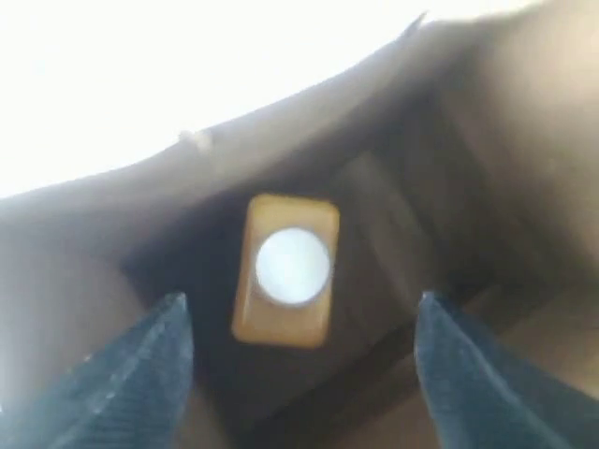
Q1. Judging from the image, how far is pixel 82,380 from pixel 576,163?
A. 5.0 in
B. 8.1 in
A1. B

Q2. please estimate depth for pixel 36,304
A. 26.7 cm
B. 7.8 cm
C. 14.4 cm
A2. C

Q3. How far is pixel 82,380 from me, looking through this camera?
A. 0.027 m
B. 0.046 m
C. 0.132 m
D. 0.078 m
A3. D

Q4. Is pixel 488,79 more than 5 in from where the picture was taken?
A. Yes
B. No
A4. A

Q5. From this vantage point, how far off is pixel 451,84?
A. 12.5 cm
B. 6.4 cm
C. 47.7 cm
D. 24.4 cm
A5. D

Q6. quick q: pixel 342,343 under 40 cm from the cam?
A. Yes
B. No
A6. A

